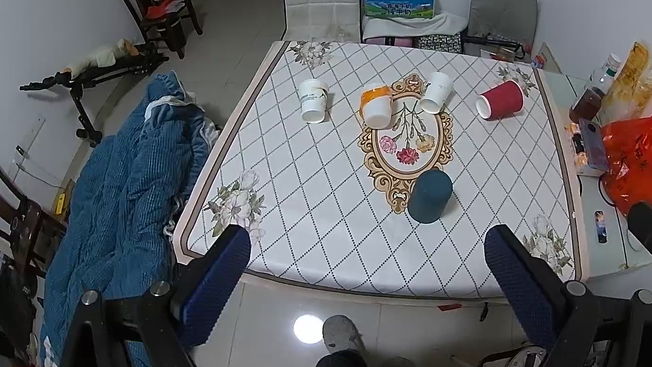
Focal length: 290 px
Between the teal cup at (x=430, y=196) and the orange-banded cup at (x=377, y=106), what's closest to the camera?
The teal cup sits closer.
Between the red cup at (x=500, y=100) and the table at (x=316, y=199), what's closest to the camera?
The table sits closer.
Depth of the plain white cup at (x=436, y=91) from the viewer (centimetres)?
I'd estimate 69 cm.
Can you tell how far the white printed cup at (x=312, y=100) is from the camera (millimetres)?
I'd say 664 mm.
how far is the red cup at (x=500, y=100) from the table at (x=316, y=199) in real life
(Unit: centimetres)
I get 50 cm.
